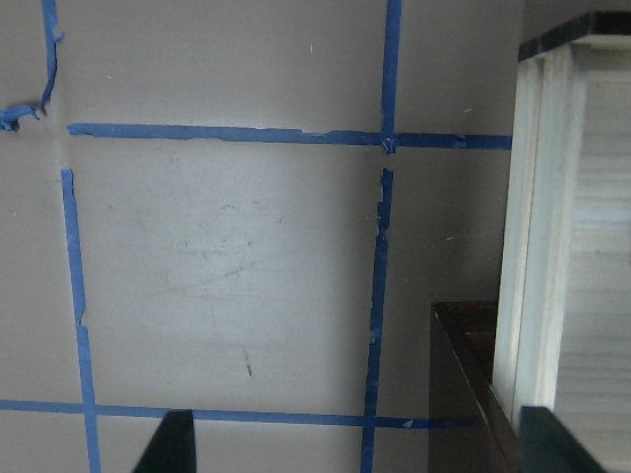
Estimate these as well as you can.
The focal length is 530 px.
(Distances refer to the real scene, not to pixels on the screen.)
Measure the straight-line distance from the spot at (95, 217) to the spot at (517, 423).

Approx. 0.326 m.

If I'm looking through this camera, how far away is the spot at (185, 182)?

Approx. 0.401 m.

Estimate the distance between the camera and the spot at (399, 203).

Approx. 0.401 m.

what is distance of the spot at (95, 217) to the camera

Approx. 0.411 m.

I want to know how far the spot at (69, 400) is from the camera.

Approx. 0.456 m.

